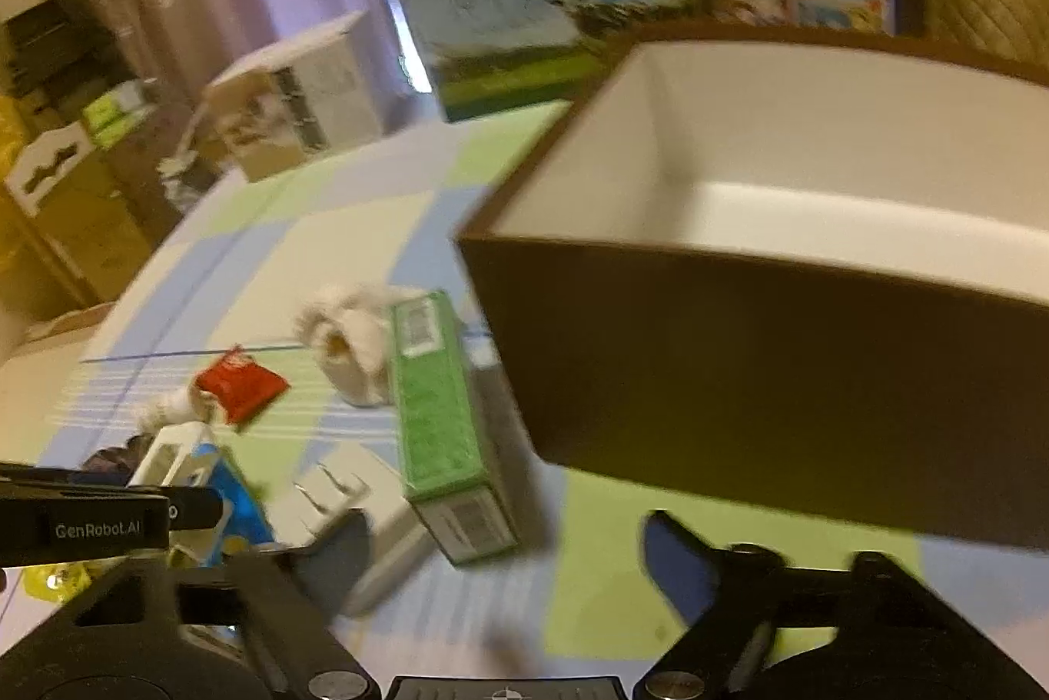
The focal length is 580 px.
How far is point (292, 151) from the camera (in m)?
0.590
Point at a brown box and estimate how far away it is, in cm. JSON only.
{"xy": [812, 271], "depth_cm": 12.6}
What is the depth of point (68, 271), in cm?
114.7
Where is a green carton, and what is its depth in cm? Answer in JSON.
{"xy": [449, 469], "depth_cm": 19.7}
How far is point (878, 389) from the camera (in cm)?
14.1
